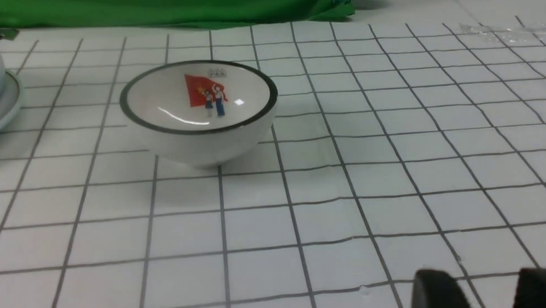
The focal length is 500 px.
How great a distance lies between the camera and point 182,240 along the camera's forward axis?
1.043 feet

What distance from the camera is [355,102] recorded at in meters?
0.461

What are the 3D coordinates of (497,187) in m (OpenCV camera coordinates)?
(0.166, 0.025, 0.366)

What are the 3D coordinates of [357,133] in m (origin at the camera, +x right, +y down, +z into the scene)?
(0.070, -0.017, 0.419)

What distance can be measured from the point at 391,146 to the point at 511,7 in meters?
0.393

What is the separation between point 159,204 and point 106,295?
0.078 metres

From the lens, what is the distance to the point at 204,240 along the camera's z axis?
318 millimetres

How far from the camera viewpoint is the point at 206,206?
0.344m

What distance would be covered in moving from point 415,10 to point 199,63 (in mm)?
356

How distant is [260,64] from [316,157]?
0.164 metres

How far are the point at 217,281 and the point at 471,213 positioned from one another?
0.592 ft

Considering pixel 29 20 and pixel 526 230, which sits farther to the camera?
pixel 29 20

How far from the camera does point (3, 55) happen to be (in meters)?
0.524

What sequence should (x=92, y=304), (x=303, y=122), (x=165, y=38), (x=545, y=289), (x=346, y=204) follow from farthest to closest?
(x=165, y=38) > (x=303, y=122) > (x=346, y=204) > (x=92, y=304) > (x=545, y=289)

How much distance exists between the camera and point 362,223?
1.095ft

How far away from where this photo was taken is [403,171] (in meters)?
0.380

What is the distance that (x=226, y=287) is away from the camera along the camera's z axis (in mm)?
288

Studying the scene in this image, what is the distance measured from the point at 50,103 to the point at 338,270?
0.982 ft

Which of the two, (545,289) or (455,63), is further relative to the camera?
(455,63)

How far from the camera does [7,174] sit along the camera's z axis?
368 millimetres

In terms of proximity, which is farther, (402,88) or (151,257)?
(402,88)

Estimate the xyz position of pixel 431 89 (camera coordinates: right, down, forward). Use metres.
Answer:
(0.153, -0.062, 0.484)

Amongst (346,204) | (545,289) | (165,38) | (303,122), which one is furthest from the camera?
(165,38)
